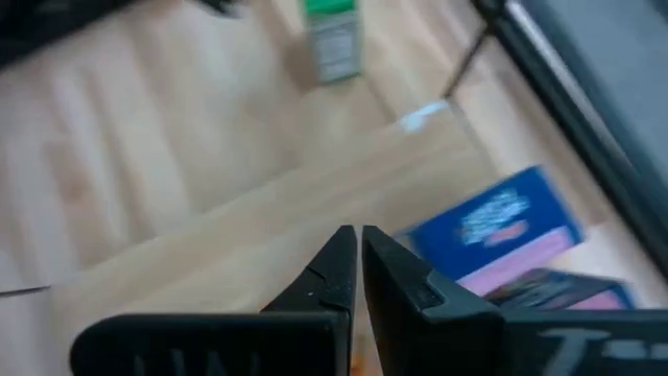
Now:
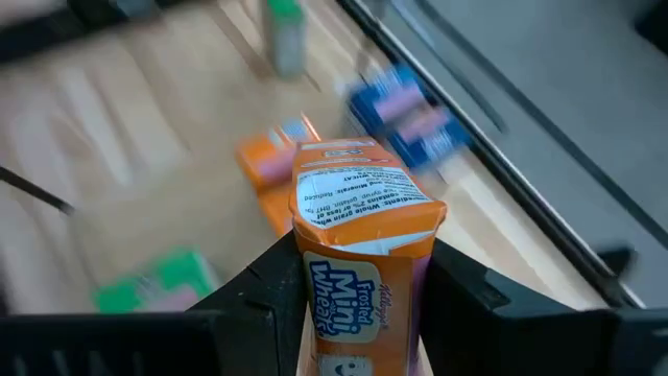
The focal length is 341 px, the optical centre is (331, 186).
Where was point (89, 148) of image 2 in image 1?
[85, 188]
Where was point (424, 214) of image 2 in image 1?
moved
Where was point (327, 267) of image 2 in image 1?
moved
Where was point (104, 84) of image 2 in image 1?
[104, 95]
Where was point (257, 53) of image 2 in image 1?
[298, 45]
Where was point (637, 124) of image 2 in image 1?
out of view
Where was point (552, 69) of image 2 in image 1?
out of view
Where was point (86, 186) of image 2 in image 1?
[80, 240]
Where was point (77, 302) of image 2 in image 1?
out of view
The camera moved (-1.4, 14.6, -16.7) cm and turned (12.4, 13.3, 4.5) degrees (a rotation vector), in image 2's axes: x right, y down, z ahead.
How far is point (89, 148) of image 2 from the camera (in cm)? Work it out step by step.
Same point in image 1: (85, 188)
Lens distortion: small
Corrected for the turn = (85, 188) rotated by (-12.4, -13.3, -4.5) degrees = (-72, 302)
Shift in x = -72 - 89 = -161 px
Pixels from centre = -72 - 331 = -403 px
Depth = (focal length × move right - pixels from centre × move ahead) / shift = (341 × (-1.4) - (-403) × (-16.7)) / (-161) = (-477.4 - 6730.1) / (-161) = -7207.5 / (-161) = 44.8 cm
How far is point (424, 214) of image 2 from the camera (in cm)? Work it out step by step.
Same point in image 1: it moved, so can't triangulate
Depth ≈ 7.9 cm
